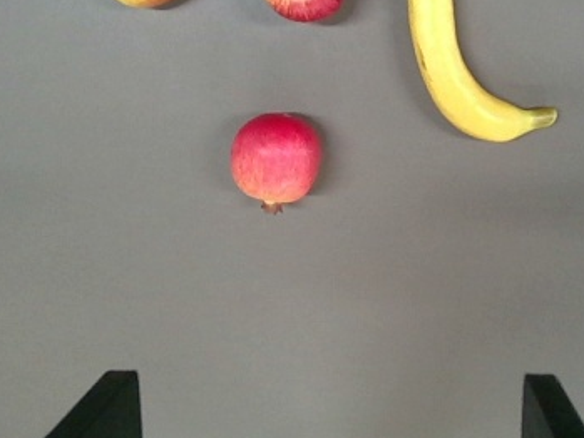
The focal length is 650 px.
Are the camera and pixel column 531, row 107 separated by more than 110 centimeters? No
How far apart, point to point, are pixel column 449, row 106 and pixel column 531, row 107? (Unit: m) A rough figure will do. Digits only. 0.08
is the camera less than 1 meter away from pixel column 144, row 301 Yes
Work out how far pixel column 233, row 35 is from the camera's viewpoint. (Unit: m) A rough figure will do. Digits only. 0.58
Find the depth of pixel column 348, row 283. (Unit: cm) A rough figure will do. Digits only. 63
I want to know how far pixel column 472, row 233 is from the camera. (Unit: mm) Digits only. 597
